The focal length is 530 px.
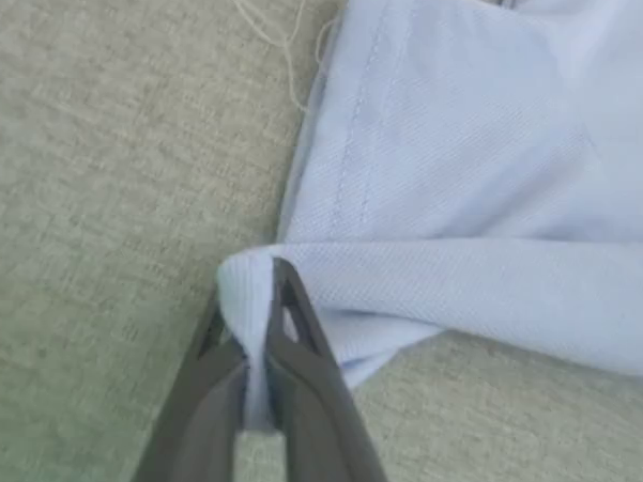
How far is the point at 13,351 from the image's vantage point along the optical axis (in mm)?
94

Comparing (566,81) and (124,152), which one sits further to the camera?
(566,81)

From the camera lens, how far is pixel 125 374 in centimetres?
10.3

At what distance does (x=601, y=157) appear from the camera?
0.178m

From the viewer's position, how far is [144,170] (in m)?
0.112

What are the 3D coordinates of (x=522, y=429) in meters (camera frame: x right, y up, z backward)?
(0.052, -0.050, -0.146)

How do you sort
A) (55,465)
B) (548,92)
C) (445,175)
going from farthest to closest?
(548,92), (445,175), (55,465)

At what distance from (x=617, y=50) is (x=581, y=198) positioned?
0.248ft

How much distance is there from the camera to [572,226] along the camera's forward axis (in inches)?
6.35

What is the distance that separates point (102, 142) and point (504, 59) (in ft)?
0.380

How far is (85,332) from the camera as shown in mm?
100

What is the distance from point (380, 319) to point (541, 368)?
0.062 m

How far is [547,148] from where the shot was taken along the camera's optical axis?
161 mm

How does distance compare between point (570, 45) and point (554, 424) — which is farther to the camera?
point (570, 45)

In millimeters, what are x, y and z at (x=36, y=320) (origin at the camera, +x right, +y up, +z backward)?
(-56, -16, -96)

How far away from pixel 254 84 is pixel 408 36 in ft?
0.154

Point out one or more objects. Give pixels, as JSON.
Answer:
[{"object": "loose thread", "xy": [263, 22]}]

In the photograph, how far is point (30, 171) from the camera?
0.101m
